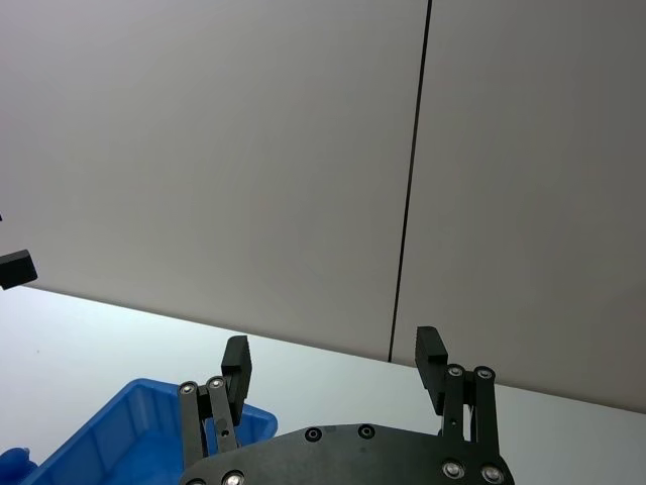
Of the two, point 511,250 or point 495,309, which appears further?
point 495,309

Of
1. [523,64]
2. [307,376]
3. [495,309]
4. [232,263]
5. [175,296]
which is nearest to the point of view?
[523,64]

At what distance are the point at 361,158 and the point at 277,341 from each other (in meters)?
0.311

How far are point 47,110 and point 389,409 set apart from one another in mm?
660

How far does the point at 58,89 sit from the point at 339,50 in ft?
1.414

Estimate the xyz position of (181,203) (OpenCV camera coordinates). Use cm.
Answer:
(-21.1, -5.9, 59.9)

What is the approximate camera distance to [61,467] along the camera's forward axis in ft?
1.167

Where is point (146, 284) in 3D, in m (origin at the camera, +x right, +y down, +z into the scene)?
(-0.296, 0.070, 0.673)

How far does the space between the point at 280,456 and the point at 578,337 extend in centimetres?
52.1

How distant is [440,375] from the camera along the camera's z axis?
0.153 metres

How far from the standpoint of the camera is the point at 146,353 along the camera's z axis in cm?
58.7

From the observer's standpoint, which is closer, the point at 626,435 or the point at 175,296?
the point at 626,435

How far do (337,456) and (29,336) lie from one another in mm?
680

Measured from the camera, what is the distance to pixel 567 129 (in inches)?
16.66

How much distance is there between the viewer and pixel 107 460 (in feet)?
1.335

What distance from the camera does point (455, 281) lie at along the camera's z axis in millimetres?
520

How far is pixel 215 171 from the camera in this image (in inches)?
22.19

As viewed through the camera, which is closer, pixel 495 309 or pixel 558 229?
pixel 558 229

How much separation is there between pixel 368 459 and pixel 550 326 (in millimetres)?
491

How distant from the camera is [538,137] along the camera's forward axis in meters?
0.434

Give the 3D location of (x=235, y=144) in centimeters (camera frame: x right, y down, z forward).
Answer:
(-11.7, -13.3, 54.1)

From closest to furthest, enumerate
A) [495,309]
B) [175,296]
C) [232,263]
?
1. [495,309]
2. [232,263]
3. [175,296]

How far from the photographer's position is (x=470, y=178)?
18.49 inches
